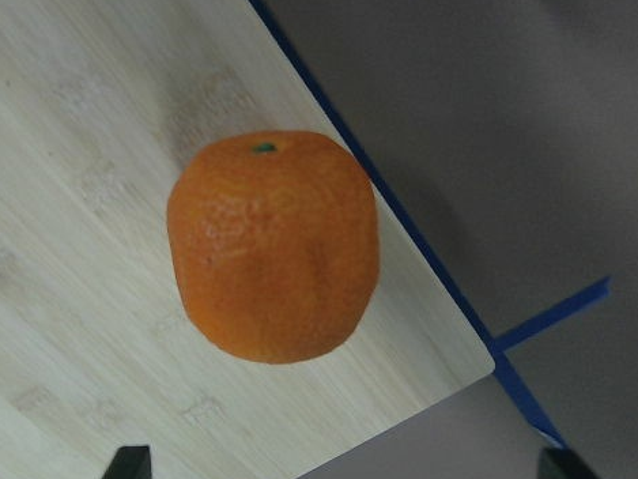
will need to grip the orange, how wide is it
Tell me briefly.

A gripper closing on the orange needs an opening of about 0.068m.

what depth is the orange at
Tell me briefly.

The orange lies at roughly 0.185m from the camera.

